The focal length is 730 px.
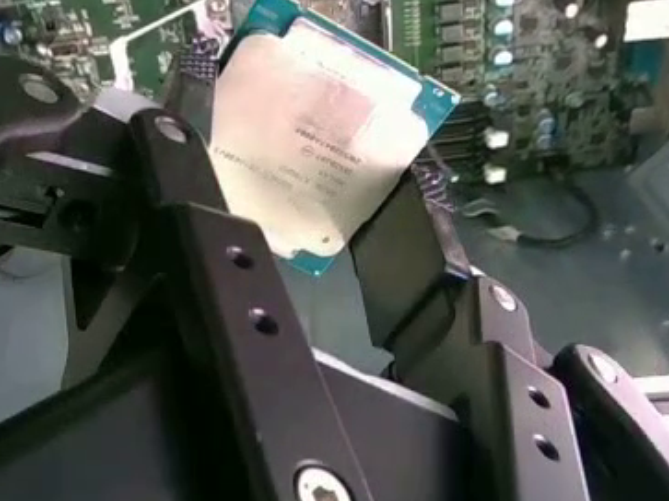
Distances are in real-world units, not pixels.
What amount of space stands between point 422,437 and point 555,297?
0.247 m

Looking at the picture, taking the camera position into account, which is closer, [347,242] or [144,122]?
[144,122]

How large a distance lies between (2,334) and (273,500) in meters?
0.300

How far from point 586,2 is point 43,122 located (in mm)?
304

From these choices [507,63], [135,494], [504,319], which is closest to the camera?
[135,494]

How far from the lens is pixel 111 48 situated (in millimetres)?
332

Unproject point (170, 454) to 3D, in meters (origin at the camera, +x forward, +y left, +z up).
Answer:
(0.068, 0.015, -0.019)

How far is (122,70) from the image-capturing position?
1.112ft

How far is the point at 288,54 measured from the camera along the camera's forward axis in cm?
13.2

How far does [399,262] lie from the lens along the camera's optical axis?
0.470 ft

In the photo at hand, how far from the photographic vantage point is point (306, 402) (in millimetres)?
73

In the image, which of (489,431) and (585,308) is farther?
(585,308)

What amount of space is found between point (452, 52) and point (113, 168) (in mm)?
267

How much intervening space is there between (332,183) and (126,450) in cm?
9.2

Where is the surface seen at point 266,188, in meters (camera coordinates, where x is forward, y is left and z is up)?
(0.149, 0.014, 0.013)

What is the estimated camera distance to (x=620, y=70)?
14.18 inches

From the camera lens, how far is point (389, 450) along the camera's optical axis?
0.275 feet

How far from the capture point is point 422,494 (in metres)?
0.081

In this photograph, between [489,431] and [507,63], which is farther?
[507,63]

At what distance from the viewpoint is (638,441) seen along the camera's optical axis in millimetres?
106

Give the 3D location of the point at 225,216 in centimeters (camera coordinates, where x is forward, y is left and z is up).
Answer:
(9.2, 1.4, 0.4)

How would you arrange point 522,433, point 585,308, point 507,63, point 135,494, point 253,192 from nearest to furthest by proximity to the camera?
point 135,494, point 522,433, point 253,192, point 585,308, point 507,63

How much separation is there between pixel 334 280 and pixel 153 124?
239mm
